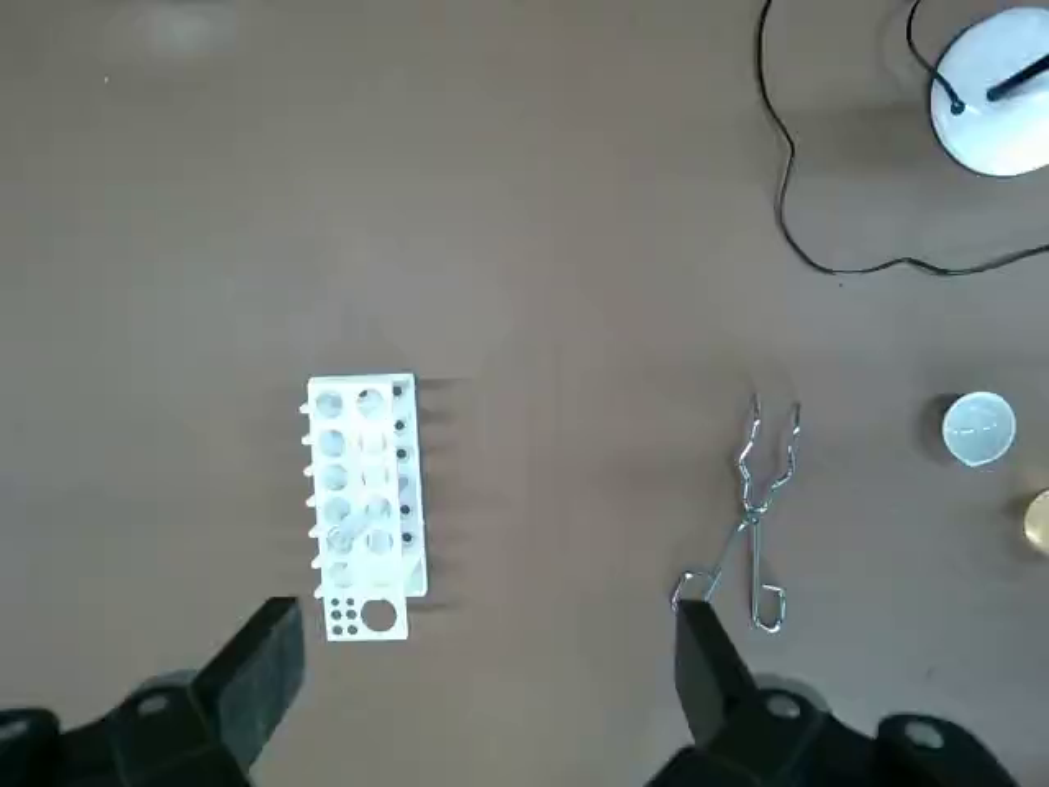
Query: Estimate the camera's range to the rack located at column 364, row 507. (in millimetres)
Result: I'd estimate 530 mm.
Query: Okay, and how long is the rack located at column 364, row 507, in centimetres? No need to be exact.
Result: Around 23 cm, longest side.
